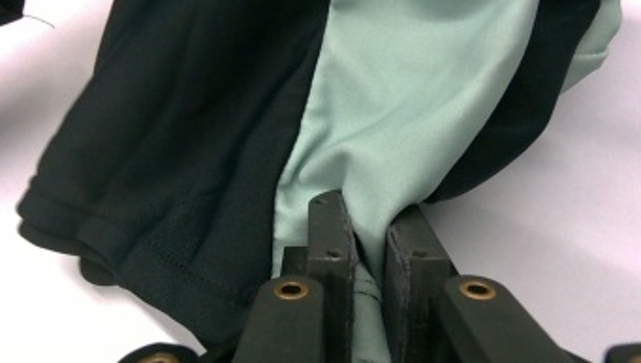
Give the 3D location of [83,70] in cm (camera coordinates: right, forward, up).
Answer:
(-15.3, 26.7, 7.2)

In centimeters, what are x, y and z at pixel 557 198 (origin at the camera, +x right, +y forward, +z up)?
(8.6, 14.7, -0.6)

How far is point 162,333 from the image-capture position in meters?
0.16

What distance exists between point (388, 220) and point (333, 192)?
2.1 centimetres

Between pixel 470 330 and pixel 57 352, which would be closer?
pixel 470 330

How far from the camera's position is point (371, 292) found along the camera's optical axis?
0.301 ft

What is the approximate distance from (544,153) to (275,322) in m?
0.14

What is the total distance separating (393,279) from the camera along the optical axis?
0.08 metres

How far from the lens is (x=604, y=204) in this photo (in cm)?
14.2

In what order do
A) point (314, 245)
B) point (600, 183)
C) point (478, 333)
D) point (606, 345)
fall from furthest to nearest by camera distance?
point (600, 183) > point (606, 345) > point (314, 245) > point (478, 333)

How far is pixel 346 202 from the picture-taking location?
10.3cm

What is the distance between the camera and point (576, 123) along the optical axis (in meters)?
0.16

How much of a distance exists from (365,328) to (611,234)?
102 millimetres

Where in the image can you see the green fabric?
(395, 94)

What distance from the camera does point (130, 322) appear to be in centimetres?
16.3

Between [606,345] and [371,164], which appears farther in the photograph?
[606,345]

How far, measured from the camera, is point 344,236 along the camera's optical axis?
84mm

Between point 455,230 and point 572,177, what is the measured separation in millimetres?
48
